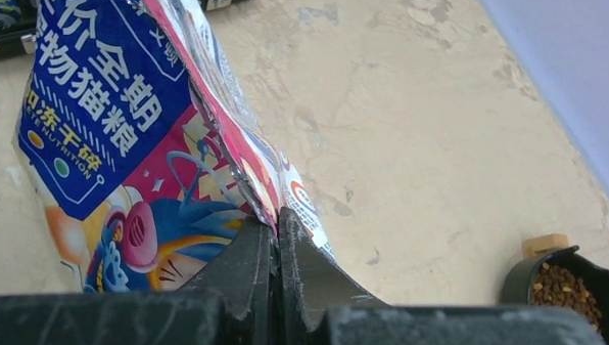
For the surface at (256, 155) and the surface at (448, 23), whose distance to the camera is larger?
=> the surface at (448, 23)
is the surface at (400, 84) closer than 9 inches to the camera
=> no
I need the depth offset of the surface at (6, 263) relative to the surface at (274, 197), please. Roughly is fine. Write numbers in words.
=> eight inches
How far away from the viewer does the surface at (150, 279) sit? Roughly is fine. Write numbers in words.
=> eight inches
